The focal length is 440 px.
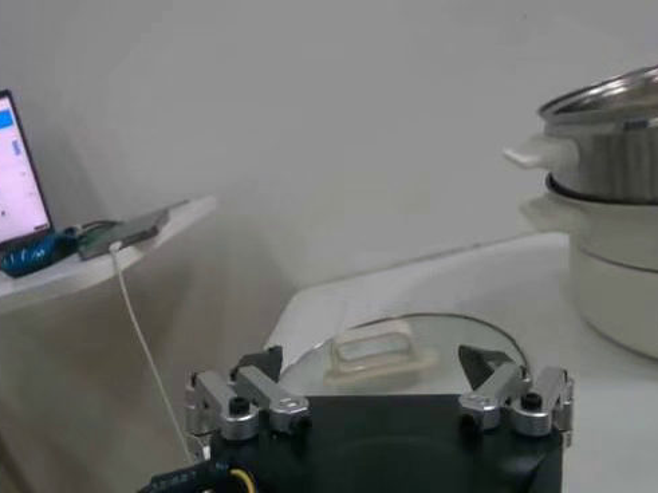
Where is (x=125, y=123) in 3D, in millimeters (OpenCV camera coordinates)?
(-350, -211, 772)

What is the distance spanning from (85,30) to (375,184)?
0.536 metres

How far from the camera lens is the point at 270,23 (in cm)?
67.8

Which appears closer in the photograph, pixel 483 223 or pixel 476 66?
pixel 476 66

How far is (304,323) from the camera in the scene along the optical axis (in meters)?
0.661

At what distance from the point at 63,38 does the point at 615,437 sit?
915 millimetres

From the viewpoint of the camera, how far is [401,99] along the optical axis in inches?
26.82

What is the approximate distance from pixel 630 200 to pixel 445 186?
0.399 meters

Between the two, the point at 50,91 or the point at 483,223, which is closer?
the point at 483,223

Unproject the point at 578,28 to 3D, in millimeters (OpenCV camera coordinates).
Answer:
(355, -309, 607)

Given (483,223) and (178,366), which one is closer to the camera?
(483,223)

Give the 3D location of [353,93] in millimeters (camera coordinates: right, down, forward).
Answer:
(39, -240, 690)

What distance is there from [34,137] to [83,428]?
66.1cm

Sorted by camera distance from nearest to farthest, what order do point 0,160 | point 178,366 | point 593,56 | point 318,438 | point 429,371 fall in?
point 318,438 < point 429,371 < point 593,56 < point 0,160 < point 178,366

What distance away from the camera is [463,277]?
63.8cm

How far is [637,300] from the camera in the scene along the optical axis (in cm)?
34.9

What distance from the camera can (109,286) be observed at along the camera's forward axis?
0.896 metres

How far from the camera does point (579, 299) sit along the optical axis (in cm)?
43.5

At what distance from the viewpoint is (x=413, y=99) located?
678 mm

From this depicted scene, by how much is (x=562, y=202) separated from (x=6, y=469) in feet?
4.592

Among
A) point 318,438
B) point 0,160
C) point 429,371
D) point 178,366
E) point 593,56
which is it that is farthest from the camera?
point 178,366

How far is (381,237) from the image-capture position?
2.489 ft

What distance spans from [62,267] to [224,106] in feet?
1.251
